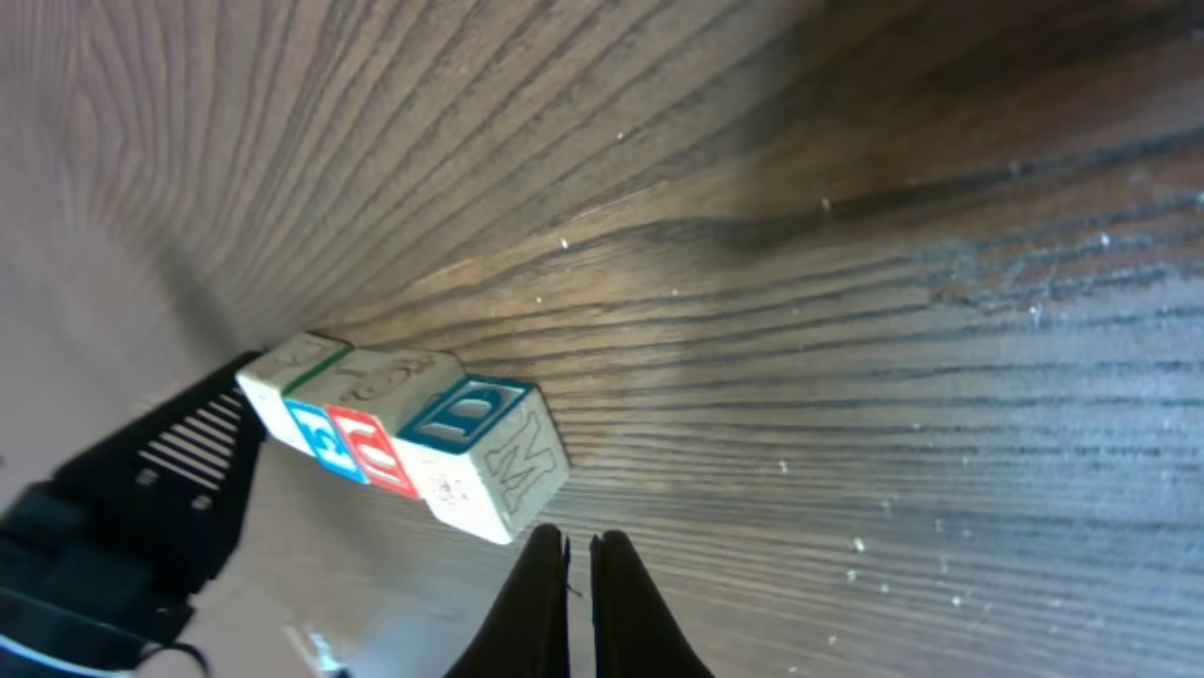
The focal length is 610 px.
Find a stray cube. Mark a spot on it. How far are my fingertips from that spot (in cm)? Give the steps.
Where the fingertips would meet: pixel (595, 560), depth ≈ 9.5 cm
Stray cube: pixel (482, 451), depth ≈ 14.7 cm
Ahead = object depth − fingertip depth = 14.7 − 9.5 = 5.2 cm
Right of the fingertips ≈ -2.7 cm
Down from the fingertips ≈ -0.7 cm
Distance = √(ahead² + right² + down²) = √(5.2² + (-2.7)² + (-0.7)²) = 5.9 cm
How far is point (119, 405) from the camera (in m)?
0.609
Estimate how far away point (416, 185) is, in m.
0.146
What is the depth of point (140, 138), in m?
0.227
